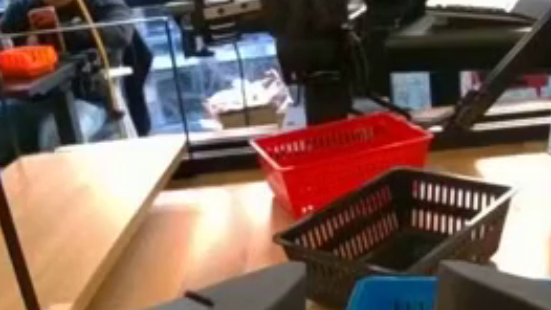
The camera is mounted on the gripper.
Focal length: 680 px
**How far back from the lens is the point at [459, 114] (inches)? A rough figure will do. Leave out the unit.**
34

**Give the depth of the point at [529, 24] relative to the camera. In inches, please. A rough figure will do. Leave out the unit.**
34

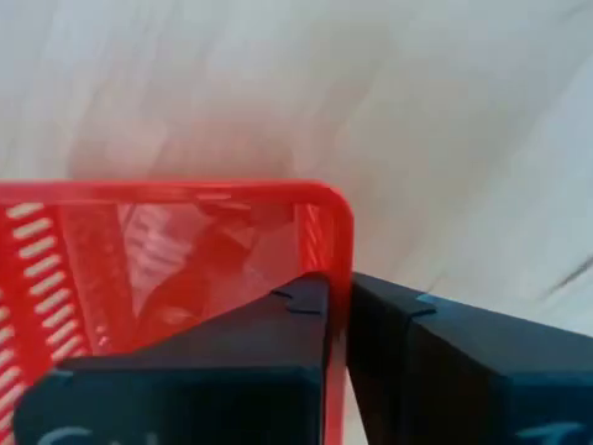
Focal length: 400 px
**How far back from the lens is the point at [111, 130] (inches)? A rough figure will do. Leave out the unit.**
5

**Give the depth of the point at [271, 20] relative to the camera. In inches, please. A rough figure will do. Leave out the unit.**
4

